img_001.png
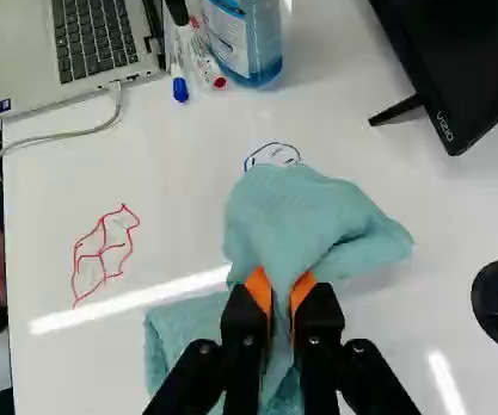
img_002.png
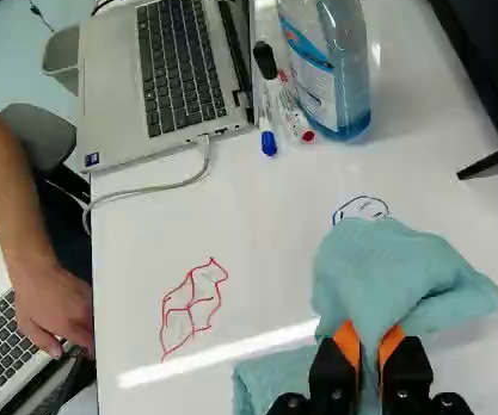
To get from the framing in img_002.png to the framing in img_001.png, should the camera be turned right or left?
Right

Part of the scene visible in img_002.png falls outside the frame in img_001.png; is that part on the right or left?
Left

